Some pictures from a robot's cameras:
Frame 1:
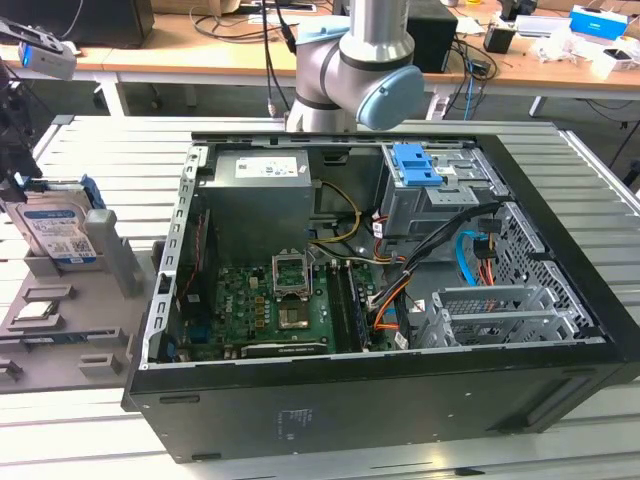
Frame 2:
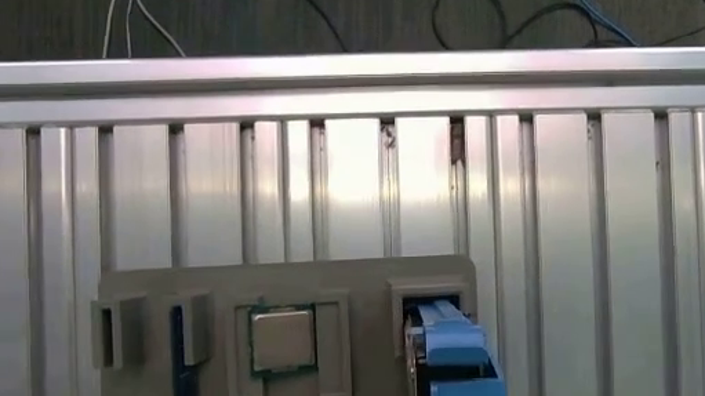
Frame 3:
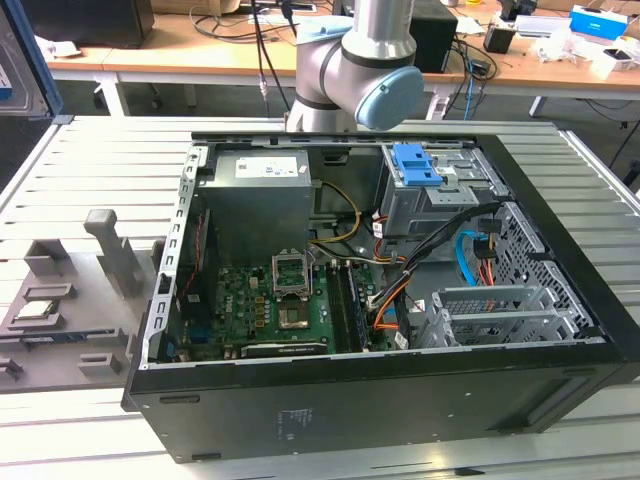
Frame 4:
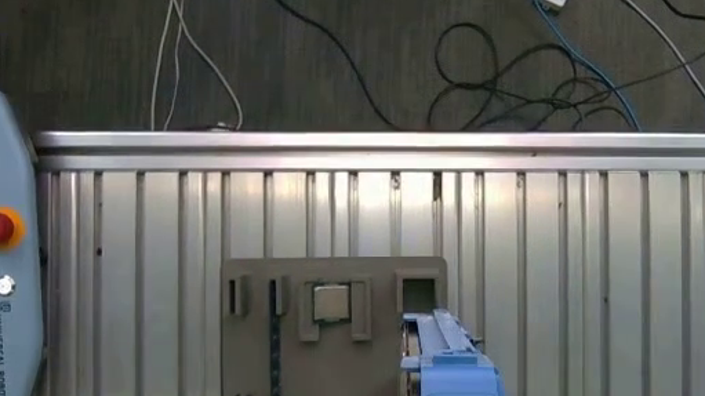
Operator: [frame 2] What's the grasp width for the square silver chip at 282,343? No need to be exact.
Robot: 0.03m
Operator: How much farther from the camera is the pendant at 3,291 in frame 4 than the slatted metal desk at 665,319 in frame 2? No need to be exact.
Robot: 0.15m
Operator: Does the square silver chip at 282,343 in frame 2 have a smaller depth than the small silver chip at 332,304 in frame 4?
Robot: yes
